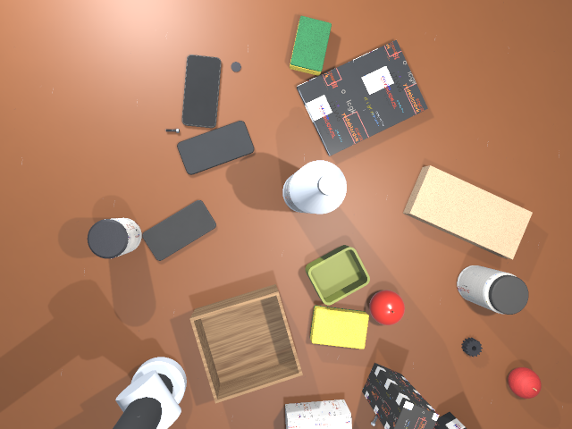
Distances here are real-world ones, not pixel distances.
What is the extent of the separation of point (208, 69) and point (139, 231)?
368 millimetres

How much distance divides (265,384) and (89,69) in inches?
29.00

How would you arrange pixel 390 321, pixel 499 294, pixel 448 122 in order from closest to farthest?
pixel 499 294 < pixel 390 321 < pixel 448 122

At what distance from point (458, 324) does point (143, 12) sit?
960 mm

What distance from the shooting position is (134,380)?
2.902 ft

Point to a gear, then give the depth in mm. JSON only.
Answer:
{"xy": [471, 347], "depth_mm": 959}

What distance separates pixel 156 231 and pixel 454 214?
631 millimetres

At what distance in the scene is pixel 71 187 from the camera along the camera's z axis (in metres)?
0.903

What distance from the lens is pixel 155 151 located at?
3.005 feet

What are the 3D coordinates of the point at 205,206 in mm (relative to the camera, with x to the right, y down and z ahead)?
(-171, -18, 920)

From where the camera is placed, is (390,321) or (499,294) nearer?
(499,294)

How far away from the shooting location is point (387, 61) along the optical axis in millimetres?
936

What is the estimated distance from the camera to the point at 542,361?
996mm

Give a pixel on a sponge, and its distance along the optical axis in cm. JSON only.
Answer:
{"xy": [310, 46], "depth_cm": 90.9}

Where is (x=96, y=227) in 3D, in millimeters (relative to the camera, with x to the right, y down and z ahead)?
(-348, 24, 802)

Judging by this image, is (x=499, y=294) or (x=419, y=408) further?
(x=499, y=294)

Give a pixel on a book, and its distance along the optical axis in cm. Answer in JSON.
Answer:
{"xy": [362, 97], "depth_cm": 93.3}

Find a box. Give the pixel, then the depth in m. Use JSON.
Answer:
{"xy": [397, 400], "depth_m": 0.798}

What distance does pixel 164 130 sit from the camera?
91.7 centimetres

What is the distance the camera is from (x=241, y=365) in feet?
3.066

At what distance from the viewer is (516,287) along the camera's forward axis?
0.840m
